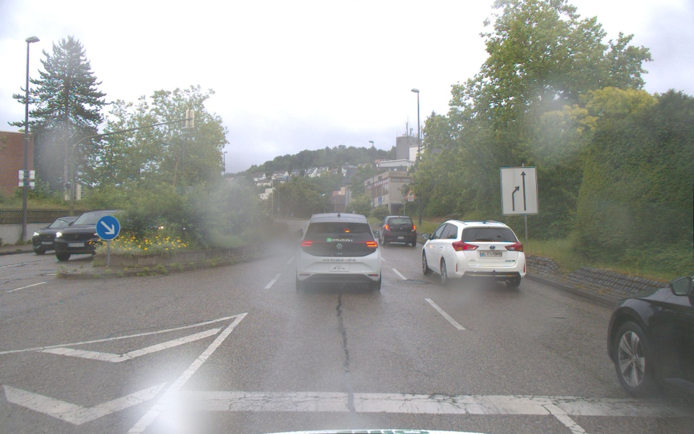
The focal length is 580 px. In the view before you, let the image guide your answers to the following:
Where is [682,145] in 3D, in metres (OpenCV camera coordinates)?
(7.07, -1.39, 12.53)

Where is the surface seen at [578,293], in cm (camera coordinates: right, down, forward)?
(473, 160, 1225)

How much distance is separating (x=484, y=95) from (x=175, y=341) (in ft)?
113

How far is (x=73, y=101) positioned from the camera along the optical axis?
59025 millimetres

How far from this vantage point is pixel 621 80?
36.1 metres

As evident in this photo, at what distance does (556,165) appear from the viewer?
2169 cm

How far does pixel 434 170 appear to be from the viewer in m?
40.5

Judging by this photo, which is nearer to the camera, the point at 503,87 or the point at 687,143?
the point at 687,143

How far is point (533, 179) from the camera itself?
2026 cm

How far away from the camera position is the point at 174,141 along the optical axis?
215ft

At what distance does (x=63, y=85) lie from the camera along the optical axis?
5910 cm

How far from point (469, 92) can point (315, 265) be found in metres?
30.4

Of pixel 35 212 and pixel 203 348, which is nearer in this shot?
pixel 203 348

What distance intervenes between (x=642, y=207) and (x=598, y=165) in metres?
2.76

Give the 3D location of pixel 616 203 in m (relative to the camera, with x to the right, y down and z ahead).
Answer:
(6.30, -0.22, 13.97)

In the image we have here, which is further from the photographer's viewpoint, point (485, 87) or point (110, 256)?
point (485, 87)

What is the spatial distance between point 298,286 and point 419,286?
3067 mm

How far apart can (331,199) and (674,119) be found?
26.5 feet

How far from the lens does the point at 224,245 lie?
17990 millimetres

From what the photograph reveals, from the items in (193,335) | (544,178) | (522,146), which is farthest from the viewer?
(522,146)

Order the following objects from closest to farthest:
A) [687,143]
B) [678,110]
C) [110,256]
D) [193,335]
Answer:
1. [193,335]
2. [687,143]
3. [678,110]
4. [110,256]

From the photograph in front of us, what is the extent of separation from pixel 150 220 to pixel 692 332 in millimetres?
15236

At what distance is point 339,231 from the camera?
11.3 metres
